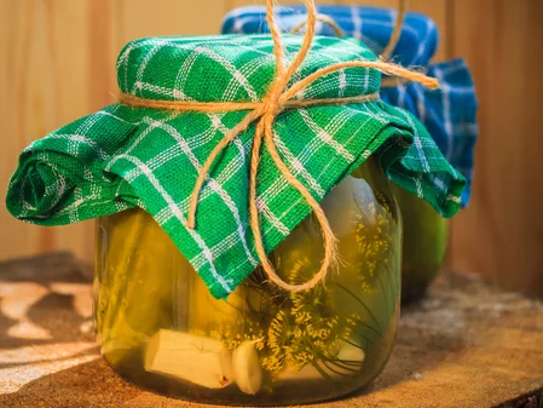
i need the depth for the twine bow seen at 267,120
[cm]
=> about 46.0 centimeters
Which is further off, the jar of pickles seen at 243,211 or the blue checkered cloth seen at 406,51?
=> the blue checkered cloth
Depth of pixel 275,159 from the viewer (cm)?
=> about 45.9 centimeters
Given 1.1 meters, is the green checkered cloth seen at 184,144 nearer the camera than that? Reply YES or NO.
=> YES
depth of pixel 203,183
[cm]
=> about 45.9 centimeters
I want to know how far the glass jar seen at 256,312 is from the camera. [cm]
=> about 46.5 centimeters
